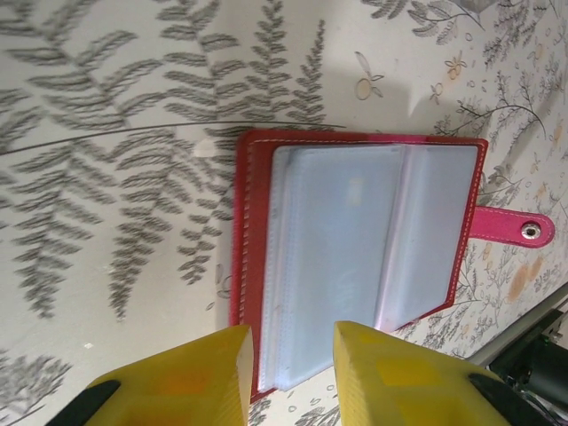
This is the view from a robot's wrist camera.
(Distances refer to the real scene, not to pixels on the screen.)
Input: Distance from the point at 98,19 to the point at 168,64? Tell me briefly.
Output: Straight line: 0.017 meters.
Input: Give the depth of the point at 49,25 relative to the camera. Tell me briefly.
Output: The depth is 0.072 meters.
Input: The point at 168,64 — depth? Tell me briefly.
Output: Maybe 0.088 meters.
